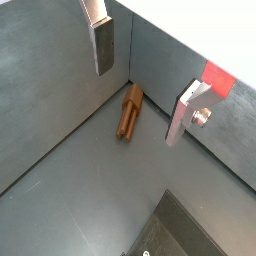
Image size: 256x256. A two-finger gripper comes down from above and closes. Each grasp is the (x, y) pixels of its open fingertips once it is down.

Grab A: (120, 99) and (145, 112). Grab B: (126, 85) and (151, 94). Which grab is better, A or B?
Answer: A

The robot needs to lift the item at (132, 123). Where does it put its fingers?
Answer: [[117, 106], [143, 117]]

